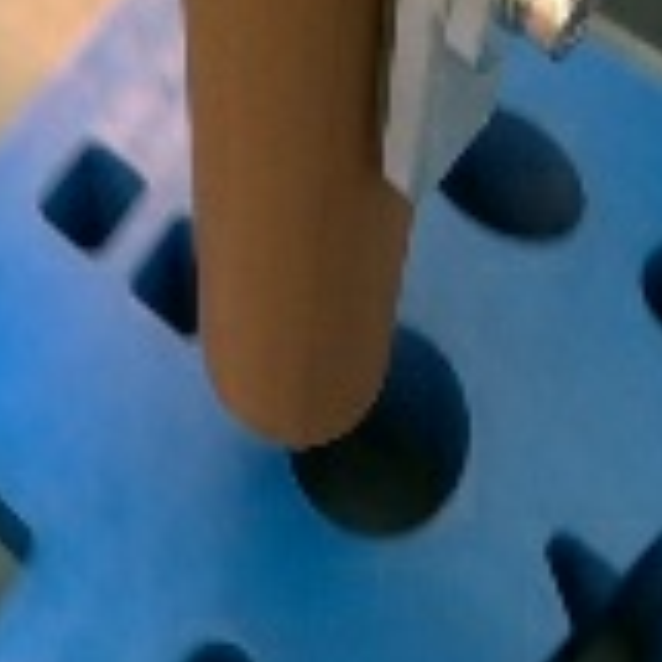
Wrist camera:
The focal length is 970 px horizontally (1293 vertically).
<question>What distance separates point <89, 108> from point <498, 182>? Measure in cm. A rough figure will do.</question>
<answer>Approximately 12 centimeters</answer>
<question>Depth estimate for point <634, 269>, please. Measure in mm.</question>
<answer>Approximately 248 millimeters</answer>
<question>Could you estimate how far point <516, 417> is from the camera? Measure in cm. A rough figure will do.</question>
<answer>Approximately 23 centimeters</answer>
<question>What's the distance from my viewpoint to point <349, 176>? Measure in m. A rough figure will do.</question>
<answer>Approximately 0.14 meters</answer>
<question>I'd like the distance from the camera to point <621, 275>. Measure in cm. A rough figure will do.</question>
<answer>Approximately 25 centimeters</answer>
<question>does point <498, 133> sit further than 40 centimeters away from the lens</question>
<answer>No</answer>
